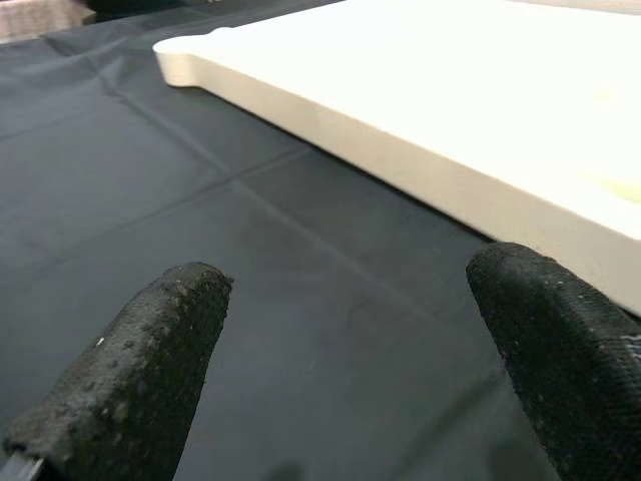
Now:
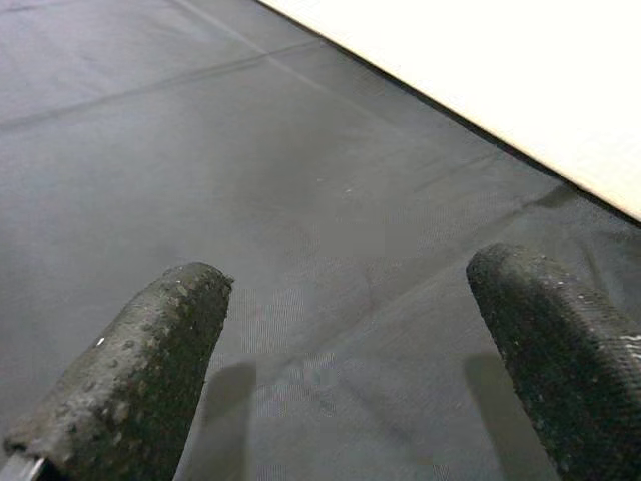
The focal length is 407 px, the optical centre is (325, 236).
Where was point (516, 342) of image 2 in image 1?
on the gripper
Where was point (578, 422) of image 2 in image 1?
on the gripper
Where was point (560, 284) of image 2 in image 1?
on the gripper
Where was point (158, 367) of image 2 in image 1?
on the gripper
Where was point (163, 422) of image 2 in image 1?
on the gripper
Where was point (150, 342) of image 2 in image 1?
on the gripper
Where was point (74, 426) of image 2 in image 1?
on the gripper
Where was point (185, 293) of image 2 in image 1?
on the gripper
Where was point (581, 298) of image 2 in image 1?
on the gripper
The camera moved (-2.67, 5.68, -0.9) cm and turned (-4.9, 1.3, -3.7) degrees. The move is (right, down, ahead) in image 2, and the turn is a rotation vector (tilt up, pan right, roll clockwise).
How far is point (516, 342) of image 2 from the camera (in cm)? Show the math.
In image 1: it moves with the camera, so can't triangulate
Estimated depth ≈ 8.3 cm
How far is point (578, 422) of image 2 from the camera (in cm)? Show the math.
In image 1: it moves with the camera, so can't triangulate
Estimated depth ≈ 6.6 cm
